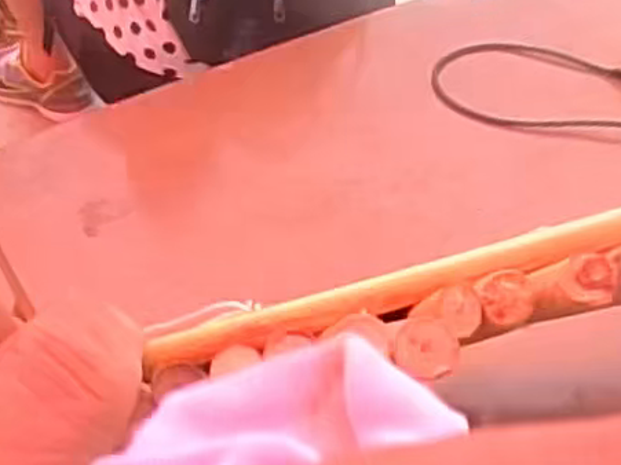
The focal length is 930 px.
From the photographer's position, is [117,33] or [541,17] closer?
[541,17]

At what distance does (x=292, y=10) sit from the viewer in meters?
1.098

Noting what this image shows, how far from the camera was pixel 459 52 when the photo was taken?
96.8cm

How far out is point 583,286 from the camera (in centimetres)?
14.3

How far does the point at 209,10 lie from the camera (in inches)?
42.14

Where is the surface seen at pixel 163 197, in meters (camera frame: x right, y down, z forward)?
(-0.128, -0.031, 0.804)

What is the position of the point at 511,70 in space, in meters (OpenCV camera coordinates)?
(0.202, -0.163, 0.954)

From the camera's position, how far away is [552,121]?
2.975ft

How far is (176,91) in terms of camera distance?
0.944m

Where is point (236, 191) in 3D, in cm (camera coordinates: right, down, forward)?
(-6.5, -3.6, 81.8)

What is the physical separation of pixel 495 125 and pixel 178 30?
40.8 centimetres

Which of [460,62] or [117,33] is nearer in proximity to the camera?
[460,62]

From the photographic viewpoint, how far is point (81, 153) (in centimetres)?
83.3

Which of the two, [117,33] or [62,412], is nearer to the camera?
[62,412]

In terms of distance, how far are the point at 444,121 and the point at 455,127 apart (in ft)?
0.040

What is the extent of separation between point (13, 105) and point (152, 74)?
1.725 ft

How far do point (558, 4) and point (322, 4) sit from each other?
0.904ft

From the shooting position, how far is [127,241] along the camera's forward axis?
749 millimetres

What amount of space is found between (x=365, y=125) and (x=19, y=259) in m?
0.366

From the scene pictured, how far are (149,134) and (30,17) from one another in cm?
58.5

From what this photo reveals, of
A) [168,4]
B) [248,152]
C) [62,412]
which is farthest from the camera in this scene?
[168,4]

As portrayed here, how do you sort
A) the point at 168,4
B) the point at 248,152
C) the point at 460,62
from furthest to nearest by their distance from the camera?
the point at 168,4 > the point at 460,62 > the point at 248,152

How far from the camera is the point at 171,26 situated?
1.098 meters
